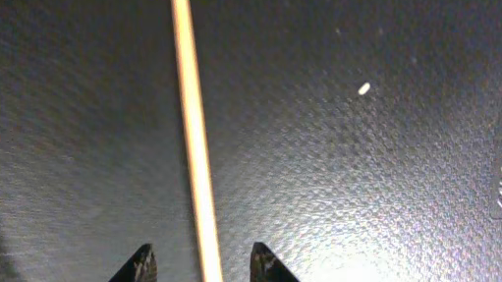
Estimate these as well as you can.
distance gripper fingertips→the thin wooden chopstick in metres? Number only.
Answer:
0.095
